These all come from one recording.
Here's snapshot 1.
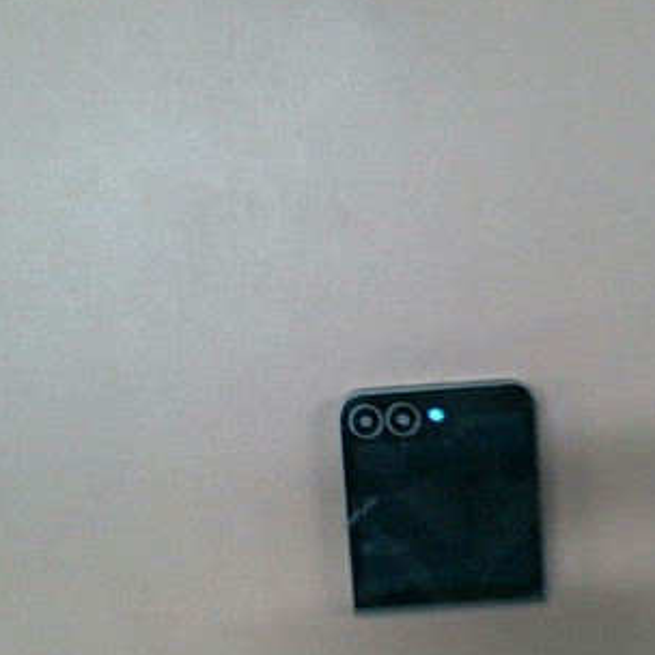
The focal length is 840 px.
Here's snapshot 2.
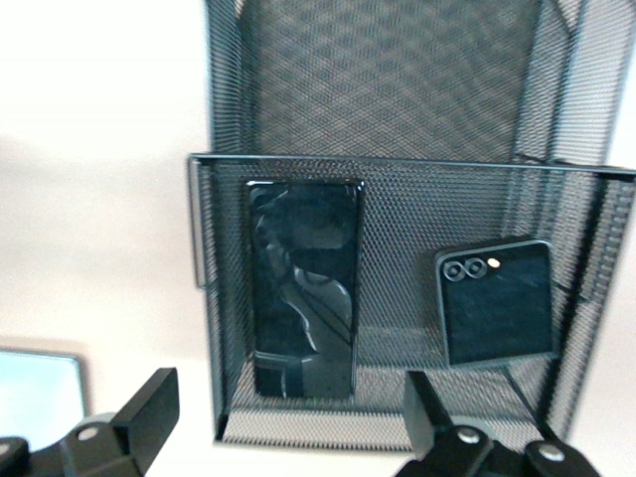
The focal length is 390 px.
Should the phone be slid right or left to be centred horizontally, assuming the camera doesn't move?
left

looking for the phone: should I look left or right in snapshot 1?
right

